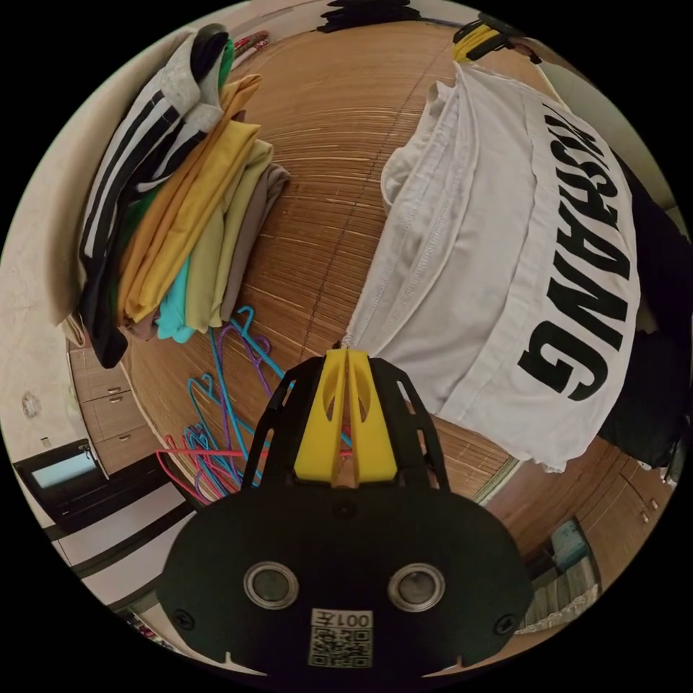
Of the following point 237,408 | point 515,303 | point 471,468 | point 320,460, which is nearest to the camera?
point 320,460

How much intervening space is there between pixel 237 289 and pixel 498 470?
0.425 metres

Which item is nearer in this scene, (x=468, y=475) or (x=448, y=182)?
(x=448, y=182)

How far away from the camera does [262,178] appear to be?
0.198 metres

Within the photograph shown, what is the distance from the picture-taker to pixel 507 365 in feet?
0.485

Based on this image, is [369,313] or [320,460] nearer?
[320,460]

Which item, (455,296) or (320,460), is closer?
(320,460)

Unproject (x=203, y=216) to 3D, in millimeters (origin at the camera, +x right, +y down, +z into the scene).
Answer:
(-157, -146, 152)

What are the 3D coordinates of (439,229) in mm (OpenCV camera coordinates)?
(82, -113, 155)

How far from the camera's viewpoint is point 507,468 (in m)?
0.181

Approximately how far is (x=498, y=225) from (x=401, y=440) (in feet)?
0.654

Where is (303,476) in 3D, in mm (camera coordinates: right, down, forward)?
(-16, 42, 60)

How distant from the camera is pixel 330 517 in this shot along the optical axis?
0.044 metres

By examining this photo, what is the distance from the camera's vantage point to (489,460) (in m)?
0.189

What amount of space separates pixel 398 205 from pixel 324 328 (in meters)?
0.154

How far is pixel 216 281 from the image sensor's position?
226 millimetres

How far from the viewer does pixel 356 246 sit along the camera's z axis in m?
0.209

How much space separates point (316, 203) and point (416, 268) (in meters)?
0.163

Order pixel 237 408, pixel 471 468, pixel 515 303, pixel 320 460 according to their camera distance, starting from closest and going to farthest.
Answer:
pixel 320 460, pixel 515 303, pixel 471 468, pixel 237 408

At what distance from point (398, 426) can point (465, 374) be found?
0.380 ft

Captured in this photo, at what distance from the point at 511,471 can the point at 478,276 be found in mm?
236

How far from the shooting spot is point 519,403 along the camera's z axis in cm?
14.9

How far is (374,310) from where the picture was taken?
191 mm
